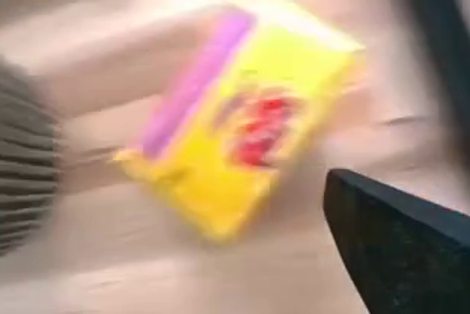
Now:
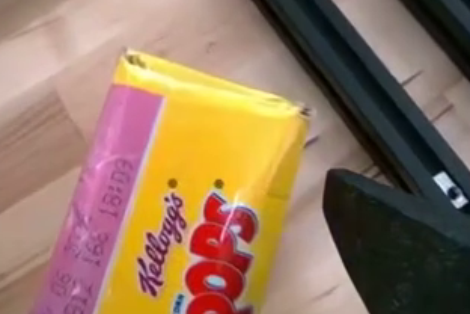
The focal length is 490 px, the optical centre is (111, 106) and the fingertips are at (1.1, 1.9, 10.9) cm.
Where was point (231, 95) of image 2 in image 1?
[311, 31]
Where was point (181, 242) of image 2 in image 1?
[244, 108]
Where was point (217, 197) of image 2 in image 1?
[281, 87]
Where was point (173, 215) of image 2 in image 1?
[247, 90]
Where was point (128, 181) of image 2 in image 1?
[221, 65]
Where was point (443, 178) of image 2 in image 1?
out of view
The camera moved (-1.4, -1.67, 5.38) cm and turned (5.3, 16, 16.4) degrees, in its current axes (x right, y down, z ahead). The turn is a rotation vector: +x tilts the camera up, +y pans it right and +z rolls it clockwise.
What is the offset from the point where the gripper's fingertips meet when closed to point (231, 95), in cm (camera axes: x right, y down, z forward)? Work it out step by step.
Same point in image 1: (311, 31)
Lens distortion: small
Without the rotation = (311, 31) rotated by (-5.3, -16, -16.4) degrees = (144, 49)
Parallax in x = 144 - 231 = -87 px
Pixels from centre = 144 - 111 = 33 px
Depth = (focal length · move right - pixels from centre · move ahead) / parallax = (490 · (-1.4) - 33 · 5.38) / (-87) = (-686 - 177.54) / (-87) = -863.54 / (-87) = 9.9 cm
Right of the camera = (x - centre x) · depth / focal length = (231 - 111) · 9.9 / 490 = 2.4 cm
Down from the camera = (y - centre y) · depth / focal length = (95 - 106) · 9.9 / 490 = -0.2 cm
Offset = (right, down, depth) - fingertips = (2.4, -0.2, 9.9) - (1.1, 1.9, 10.9) = (1.3, -2.1, -1.0) cm
Between the fingers? no
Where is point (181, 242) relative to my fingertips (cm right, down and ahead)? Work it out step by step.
Same point in image 1: (244, 108)
Lens distortion: small
Without the rotation = (244, 108) rotated by (-5.3, -16, -16.4) degrees = (108, 135)
Parallax in y = 135 - 242 = -107 px
Pixels from centre = 135 - 106 = 29 px
Depth = (focal length · move down - pixels from centre · move ahead) / parallax = (490 · (-1.67) - 29 · 5.38) / (-107) = (-818.3 - 156.02) / (-107) = -974.32 / (-107) = 9.1 cm
Right of the camera = (x - centre x) · depth / focal length = (181 - 111) · 9.1 / 490 = 1.3 cm
Down from the camera = (y - centre y) · depth / focal length = (242 - 106) · 9.1 / 490 = 2.5 cm
Offset = (right, down, depth) - fingertips = (1.3, 2.5, 9.1) - (1.1, 1.9, 10.9) = (0.2, 0.6, -1.8) cm
Between the fingers? yes
